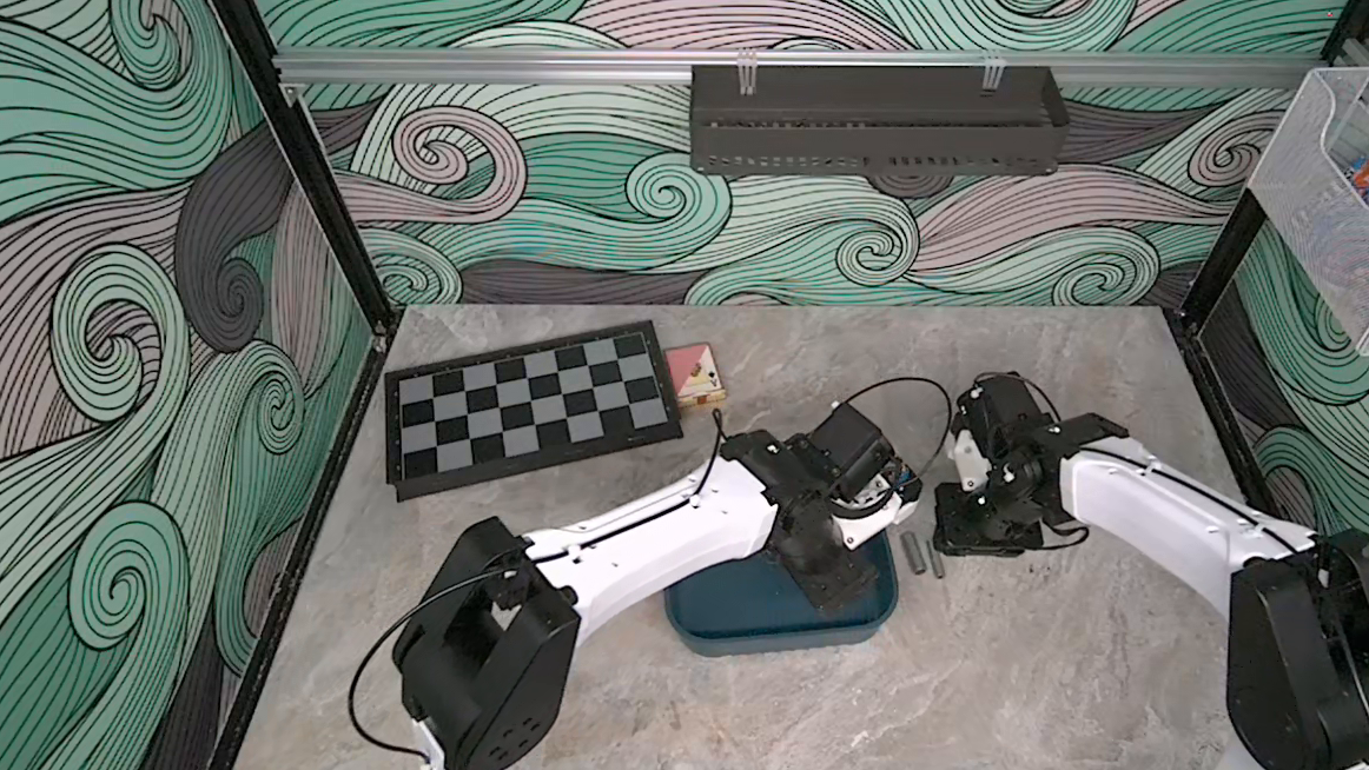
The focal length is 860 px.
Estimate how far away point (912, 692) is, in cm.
88.5
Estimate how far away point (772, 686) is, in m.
0.891
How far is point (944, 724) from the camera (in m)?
0.867
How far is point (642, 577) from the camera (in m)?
0.534
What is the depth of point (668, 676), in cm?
89.7
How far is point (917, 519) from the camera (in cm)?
84.5
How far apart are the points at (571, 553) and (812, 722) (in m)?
0.466
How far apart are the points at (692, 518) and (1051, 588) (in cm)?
56.5
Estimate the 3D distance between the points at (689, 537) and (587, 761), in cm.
41.3
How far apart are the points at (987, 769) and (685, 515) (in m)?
0.484
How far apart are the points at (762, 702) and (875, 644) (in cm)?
13.8
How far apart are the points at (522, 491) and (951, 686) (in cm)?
54.5
